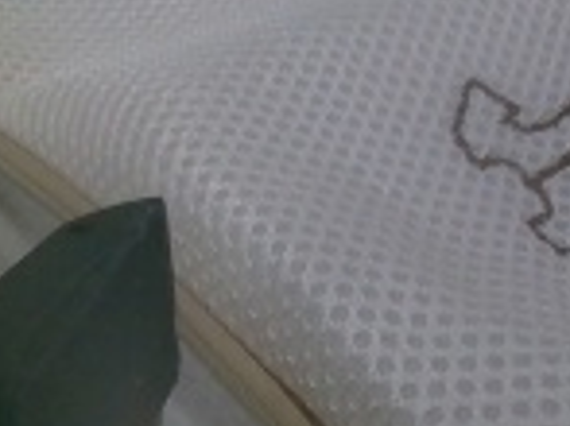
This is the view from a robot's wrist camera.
<question>Does the spot at (292, 253) sit beyond the 6cm mark from the camera?</question>
<answer>yep</answer>
<question>distance from camera to the spot at (544, 296) in cm?</question>
<answer>~14.4cm</answer>
<question>Would you say the spot at (273, 149) or the spot at (149, 48) is farther from the camera?</question>
<answer>the spot at (149, 48)</answer>
<question>Depth estimate for the spot at (160, 164), please. [cm]</question>
<answer>~16.7cm</answer>
<question>Estimate depth: the spot at (203, 102). [cm]</question>
<answer>~17.7cm</answer>
<question>Between the spot at (273, 149) and the spot at (203, 102), how far is it in cm?</question>
<answer>~2.0cm</answer>
<question>what depth is the spot at (234, 365) at
[cm]</question>
<answer>~14.4cm</answer>
